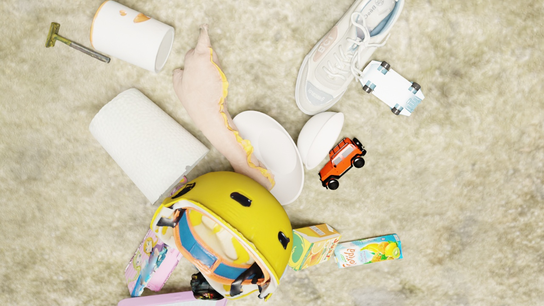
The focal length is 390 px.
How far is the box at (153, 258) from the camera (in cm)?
74.0
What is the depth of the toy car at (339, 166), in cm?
69.1
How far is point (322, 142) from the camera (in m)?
0.642
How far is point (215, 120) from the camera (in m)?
0.598
